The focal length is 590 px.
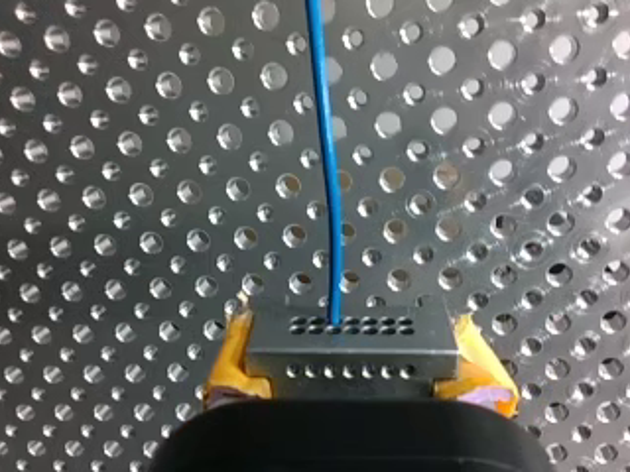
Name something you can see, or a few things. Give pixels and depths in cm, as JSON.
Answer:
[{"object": "grey connector", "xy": [351, 347], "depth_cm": 11.3}]

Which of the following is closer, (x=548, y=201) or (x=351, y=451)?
(x=351, y=451)

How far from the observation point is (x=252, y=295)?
24.5 centimetres

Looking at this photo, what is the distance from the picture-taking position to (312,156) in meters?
0.23

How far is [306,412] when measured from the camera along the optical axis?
8.1 centimetres

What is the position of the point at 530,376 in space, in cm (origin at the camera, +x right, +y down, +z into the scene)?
(8.7, 5.7, 23.5)

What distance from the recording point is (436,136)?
0.21 m

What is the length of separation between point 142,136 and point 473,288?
0.14 metres

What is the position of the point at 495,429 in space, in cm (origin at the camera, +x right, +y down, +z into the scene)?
(2.4, 2.6, 7.8)

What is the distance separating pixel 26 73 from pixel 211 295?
110 mm

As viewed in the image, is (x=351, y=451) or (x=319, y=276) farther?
(x=319, y=276)

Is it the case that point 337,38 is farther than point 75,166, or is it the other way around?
point 75,166

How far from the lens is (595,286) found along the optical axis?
220mm

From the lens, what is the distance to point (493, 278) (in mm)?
227

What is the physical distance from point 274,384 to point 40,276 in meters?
0.18

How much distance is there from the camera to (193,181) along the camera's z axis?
0.23 metres

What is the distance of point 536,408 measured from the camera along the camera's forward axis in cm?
23.9

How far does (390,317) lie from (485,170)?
4.36 inches
